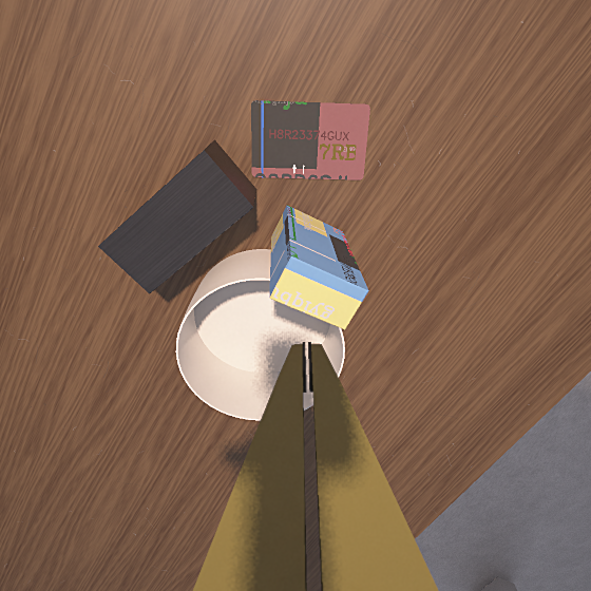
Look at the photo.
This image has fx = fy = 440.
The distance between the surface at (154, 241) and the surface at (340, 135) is 15.5cm.
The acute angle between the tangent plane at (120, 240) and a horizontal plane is 0°.
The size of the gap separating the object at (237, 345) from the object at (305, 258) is 0.5cm.
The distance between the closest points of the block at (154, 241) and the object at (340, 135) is 0.5cm.
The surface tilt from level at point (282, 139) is 0°.
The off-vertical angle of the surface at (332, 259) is 0°.
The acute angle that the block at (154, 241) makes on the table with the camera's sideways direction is 39°.
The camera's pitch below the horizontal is 64°.
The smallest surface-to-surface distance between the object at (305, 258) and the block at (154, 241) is 2.6cm.
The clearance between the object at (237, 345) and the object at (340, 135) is 5.8cm.
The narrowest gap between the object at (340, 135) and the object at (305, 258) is 2.1cm.
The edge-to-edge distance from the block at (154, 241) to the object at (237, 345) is 2.3cm.
